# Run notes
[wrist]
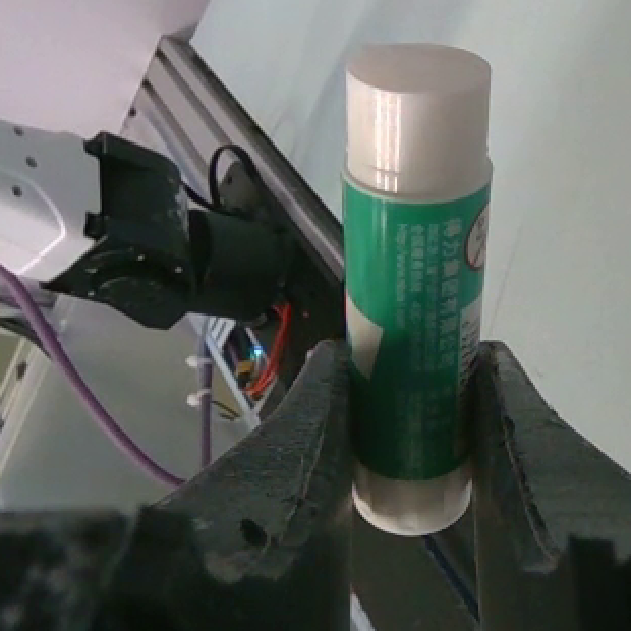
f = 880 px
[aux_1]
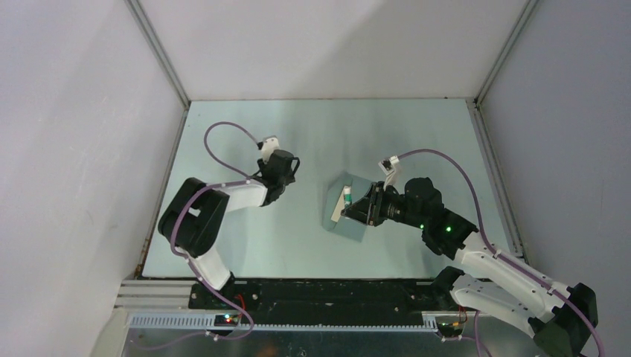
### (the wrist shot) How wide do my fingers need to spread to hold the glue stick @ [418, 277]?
1.8 centimetres

